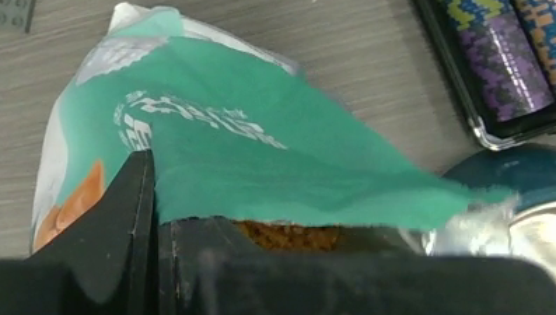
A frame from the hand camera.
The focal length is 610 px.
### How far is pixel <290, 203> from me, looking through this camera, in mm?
Approximately 115 mm.

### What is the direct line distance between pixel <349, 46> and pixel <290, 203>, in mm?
Approximately 374 mm.

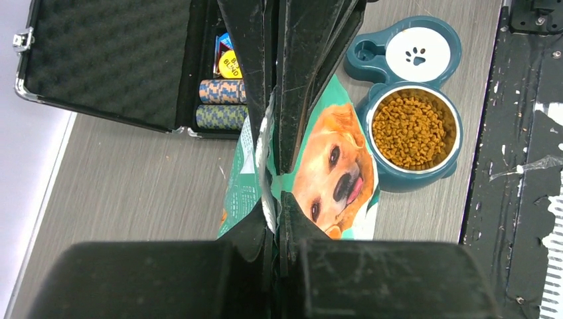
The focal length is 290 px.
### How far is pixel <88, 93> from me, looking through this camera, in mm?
Approximately 373 mm.

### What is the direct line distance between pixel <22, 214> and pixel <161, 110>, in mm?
Approximately 353 mm.

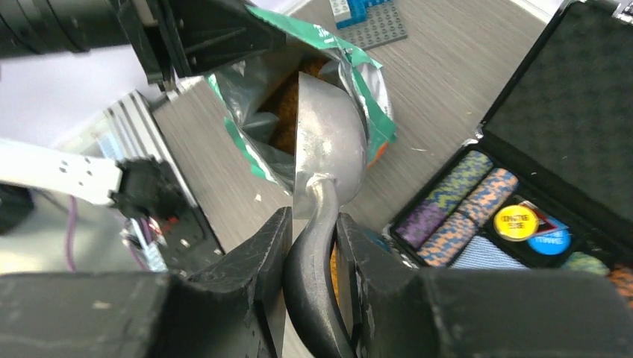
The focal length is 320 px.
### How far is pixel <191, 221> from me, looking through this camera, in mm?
Approximately 587 mm.

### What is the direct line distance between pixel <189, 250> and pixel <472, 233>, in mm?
Approximately 465 mm.

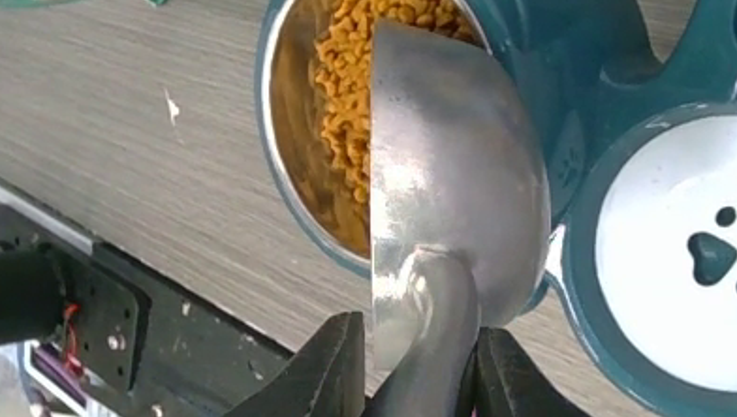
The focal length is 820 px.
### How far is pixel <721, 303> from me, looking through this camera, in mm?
Approximately 265 mm.

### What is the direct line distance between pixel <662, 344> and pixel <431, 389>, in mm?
Approximately 185 mm.

